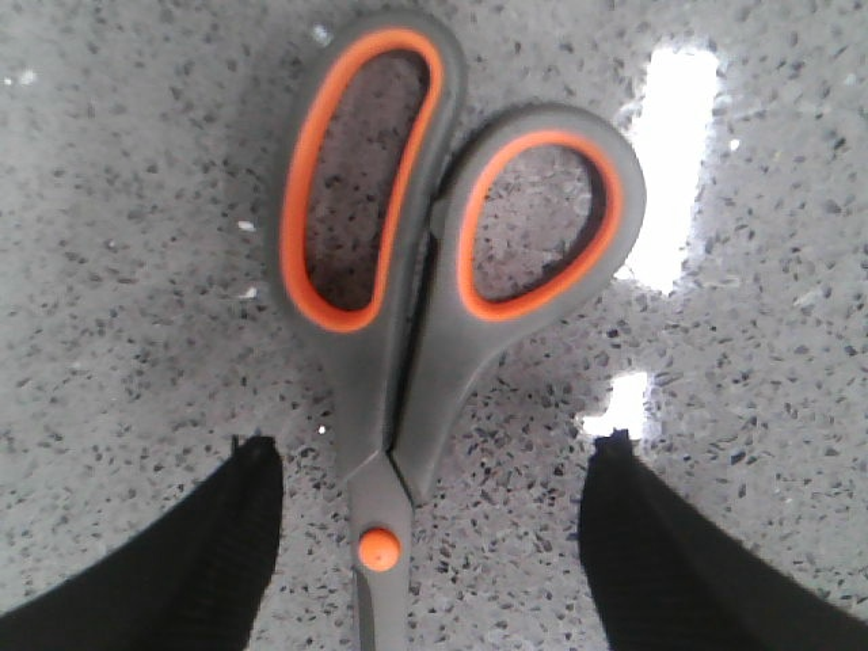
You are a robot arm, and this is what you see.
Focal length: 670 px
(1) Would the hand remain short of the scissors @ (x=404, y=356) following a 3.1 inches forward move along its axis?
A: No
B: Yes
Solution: A
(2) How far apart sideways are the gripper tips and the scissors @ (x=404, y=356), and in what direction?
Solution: 0.2 inches left
